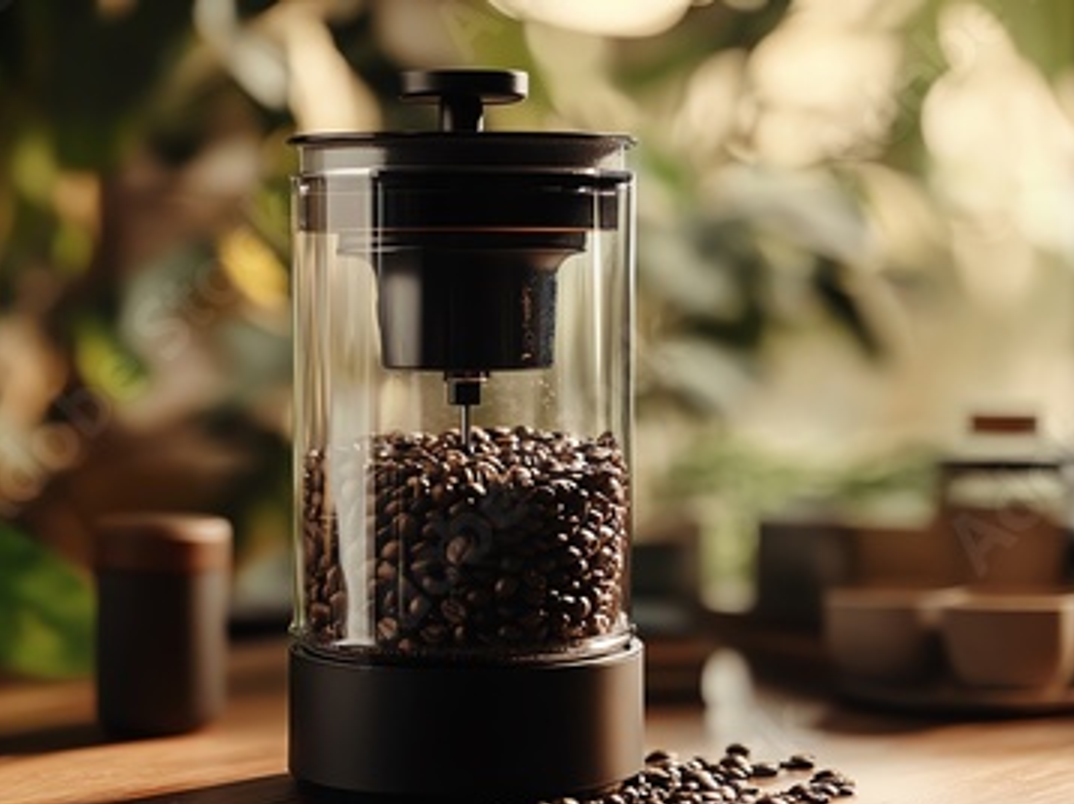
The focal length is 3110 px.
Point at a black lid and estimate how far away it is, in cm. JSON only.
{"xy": [463, 136], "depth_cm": 103.9}
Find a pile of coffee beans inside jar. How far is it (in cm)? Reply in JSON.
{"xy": [475, 541], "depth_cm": 105.2}
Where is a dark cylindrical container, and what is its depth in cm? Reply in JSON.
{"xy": [160, 622], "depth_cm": 119.1}
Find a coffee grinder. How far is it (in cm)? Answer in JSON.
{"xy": [460, 460], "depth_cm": 106.5}
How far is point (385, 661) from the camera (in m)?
1.056
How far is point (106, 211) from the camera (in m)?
1.411
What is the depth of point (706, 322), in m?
1.548
